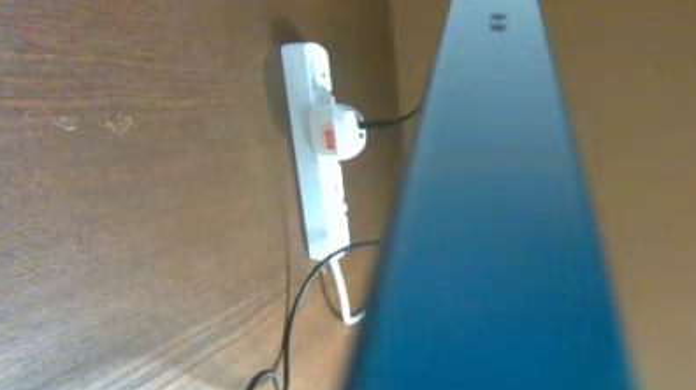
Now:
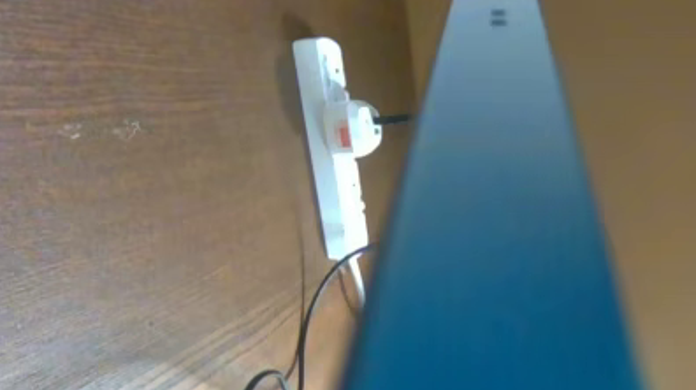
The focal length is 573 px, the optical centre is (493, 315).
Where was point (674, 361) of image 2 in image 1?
[645, 368]
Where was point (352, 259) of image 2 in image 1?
[333, 259]
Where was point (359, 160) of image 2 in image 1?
[343, 163]
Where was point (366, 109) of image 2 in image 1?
[351, 113]
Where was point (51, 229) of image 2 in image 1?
[45, 217]
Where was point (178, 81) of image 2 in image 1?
[170, 79]
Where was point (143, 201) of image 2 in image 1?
[133, 193]
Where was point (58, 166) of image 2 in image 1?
[53, 156]
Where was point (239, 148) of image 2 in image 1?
[227, 146]
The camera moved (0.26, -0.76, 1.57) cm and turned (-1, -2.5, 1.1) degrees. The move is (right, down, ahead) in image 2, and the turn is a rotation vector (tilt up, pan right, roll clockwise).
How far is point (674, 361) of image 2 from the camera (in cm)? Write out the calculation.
In image 1: (645, 368)
Lens distortion: small
Corrected for the turn = (645, 368) rotated by (1, 2.5, -1.1) degrees = (673, 355)
Shift in y = 355 - 361 = -6 px, too small to triangulate
Estimated depth ≈ 95.3 cm
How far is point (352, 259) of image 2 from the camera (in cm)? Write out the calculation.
In image 1: (333, 259)
Lens distortion: small
Corrected for the turn = (333, 259) rotated by (1, 2.5, -1.1) degrees = (358, 252)
Shift in y = 252 - 259 = -7 px, too small to triangulate
Estimated depth ≈ 61.8 cm
